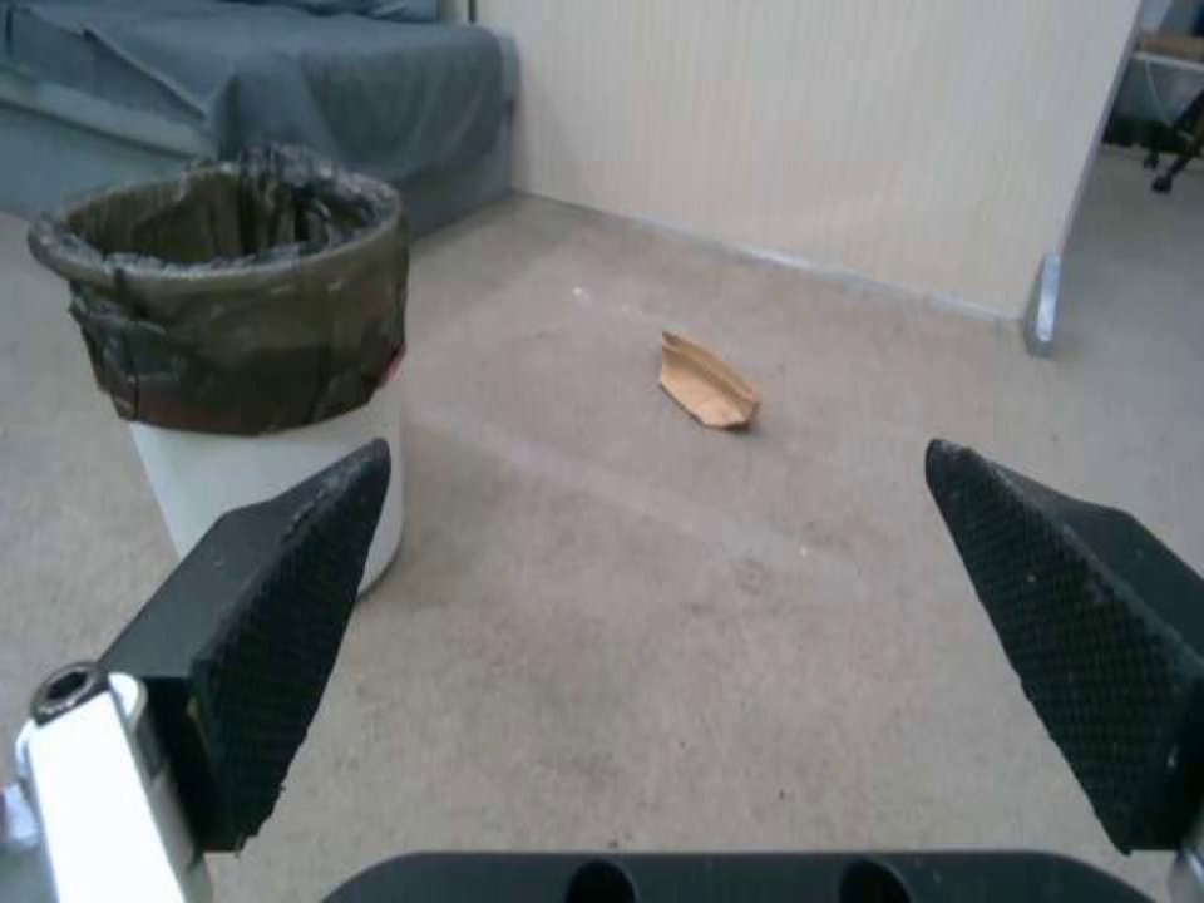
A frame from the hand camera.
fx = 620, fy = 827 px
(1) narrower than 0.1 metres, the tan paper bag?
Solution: Yes
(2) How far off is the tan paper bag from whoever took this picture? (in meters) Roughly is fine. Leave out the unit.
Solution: 0.90
